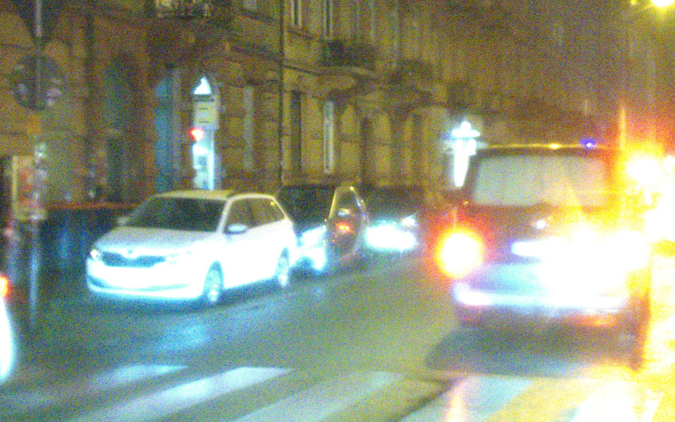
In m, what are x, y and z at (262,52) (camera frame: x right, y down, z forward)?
(-1.74, -3.64, 29.39)

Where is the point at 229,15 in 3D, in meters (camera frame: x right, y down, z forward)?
(-2.12, -3.83, 25.15)

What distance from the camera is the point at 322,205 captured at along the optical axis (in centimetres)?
2280

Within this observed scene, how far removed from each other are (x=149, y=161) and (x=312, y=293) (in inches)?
286

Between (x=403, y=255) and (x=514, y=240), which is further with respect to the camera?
(x=403, y=255)

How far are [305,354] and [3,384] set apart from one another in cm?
360

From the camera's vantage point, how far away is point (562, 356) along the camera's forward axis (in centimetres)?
1187

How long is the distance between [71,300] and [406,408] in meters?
8.49

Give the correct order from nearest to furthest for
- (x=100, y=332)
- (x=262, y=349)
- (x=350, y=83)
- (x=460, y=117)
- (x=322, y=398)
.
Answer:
1. (x=322, y=398)
2. (x=262, y=349)
3. (x=100, y=332)
4. (x=350, y=83)
5. (x=460, y=117)

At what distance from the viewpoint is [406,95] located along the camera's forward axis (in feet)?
132

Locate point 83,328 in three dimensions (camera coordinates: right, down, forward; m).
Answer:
(-2.72, 1.25, 13.64)

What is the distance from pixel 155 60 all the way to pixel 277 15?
674 centimetres

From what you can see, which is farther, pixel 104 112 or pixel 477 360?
pixel 104 112

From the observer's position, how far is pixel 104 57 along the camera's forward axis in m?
22.6

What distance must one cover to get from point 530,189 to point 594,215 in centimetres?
66

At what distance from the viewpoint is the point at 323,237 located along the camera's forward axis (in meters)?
21.0

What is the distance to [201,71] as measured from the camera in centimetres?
2596

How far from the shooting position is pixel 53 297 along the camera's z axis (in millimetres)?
15858

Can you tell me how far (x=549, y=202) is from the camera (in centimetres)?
1224

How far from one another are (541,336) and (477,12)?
36235mm

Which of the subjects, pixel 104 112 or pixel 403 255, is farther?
pixel 403 255

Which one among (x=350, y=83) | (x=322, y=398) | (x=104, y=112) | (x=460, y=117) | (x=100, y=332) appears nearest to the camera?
(x=322, y=398)

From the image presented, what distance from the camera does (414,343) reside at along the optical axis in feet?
39.9
